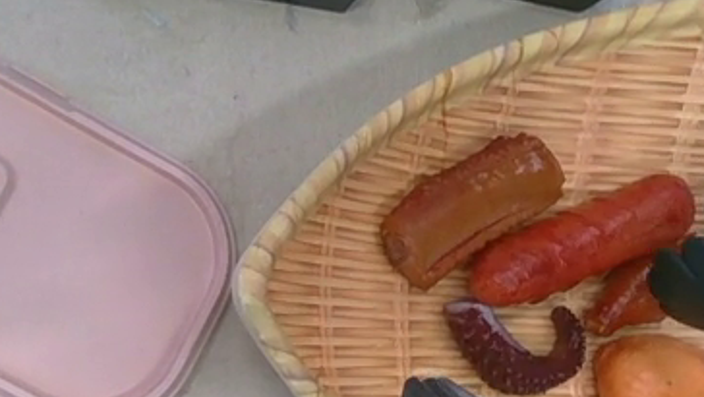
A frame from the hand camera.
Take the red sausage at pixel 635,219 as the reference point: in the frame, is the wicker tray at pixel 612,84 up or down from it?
Up
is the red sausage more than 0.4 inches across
Yes
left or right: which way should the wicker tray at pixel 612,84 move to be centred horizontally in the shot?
Left
